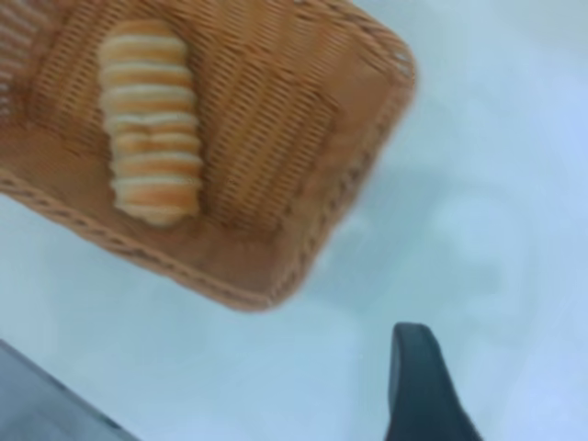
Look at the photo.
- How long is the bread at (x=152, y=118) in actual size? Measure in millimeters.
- 145 mm, roughly.
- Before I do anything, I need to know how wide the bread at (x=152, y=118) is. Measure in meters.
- 0.064 m wide.
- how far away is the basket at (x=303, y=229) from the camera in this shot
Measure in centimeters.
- Around 37.1 cm.
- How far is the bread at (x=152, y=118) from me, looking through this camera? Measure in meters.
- I'd say 0.378 m.
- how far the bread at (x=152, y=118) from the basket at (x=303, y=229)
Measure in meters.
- About 0.126 m.
